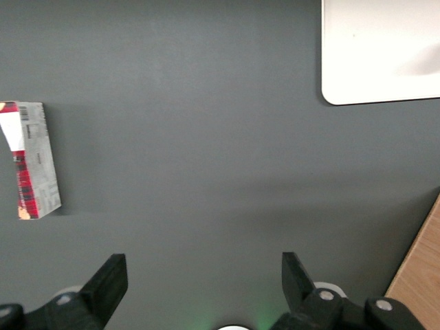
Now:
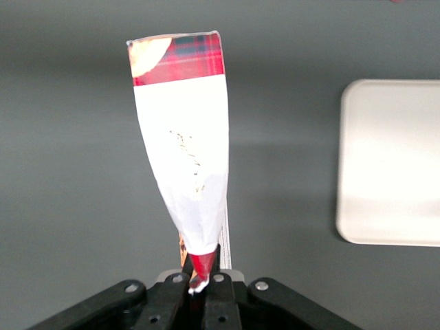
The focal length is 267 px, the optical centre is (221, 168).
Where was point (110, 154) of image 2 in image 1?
[131, 50]
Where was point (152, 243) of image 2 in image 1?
[175, 123]
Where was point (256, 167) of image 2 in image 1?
[253, 49]
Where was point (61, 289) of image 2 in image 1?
[107, 169]
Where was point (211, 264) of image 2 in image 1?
on the gripper
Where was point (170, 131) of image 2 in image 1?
out of view
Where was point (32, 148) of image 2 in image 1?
[65, 52]
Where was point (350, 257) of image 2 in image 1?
[332, 118]
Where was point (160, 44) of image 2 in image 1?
out of view
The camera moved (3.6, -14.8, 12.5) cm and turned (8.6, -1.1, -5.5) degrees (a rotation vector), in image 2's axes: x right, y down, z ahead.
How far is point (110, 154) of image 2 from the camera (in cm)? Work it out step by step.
In image 1: (131, 50)
Lens distortion: small
With the camera's turn undone = (131, 50) rotated by (-8.6, 1.1, 5.5) degrees = (150, 89)
Disparity in y = 89 - 154 = -65 px
Pixels from centre = 89 - 168 = -79 px
Depth = (focal length * move down - pixels from centre * move ahead) / disparity = (267 * (-14.8) - (-79) * 12.5) / (-65) = (-3951.6 - (-987.5)) / (-65) = -2964.1 / (-65) = 45.6 cm
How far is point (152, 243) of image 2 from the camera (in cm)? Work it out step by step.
In image 1: (175, 123)
Lens distortion: small
With the camera's turn undone = (175, 123) rotated by (-8.6, 1.1, 5.5) degrees = (183, 160)
Disparity in y = 160 - 243 = -83 px
Pixels from centre = 160 - 168 = -8 px
Depth = (focal length * move down - pixels from centre * move ahead) / disparity = (267 * (-14.8) - (-8) * 12.5) / (-83) = (-3951.6 - (-100)) / (-83) = -3851.6 / (-83) = 46.4 cm
